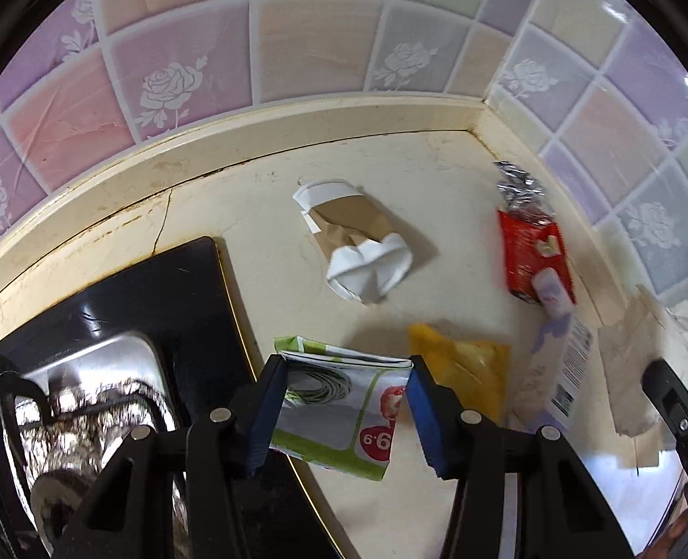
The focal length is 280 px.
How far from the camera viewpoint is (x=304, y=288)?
0.590 feet

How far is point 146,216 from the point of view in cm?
18.3

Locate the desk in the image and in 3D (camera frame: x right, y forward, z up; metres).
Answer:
(270,238), at (-0.051, 0.191, 0.029)

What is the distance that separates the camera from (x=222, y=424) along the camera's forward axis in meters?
0.068

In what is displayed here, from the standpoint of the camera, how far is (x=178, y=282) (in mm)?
164

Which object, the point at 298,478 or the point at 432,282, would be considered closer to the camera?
the point at 298,478

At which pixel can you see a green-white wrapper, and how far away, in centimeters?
[338, 407], 11.3 centimeters

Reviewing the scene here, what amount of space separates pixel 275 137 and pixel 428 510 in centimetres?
28.8

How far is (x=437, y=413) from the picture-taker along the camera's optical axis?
78 millimetres

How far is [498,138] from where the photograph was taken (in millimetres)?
247

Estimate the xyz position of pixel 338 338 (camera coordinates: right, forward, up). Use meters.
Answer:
(-0.003, 0.170, -0.036)

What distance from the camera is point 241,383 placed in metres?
0.147

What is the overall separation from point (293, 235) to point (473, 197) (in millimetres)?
171

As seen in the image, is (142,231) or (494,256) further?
(494,256)

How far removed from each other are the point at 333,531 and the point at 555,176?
1.129ft

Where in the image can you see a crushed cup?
[357, 242]

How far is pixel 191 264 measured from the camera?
0.562ft

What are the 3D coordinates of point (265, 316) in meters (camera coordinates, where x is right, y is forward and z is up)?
(-0.048, 0.169, -0.023)

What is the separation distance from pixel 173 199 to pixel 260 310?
12.2 cm
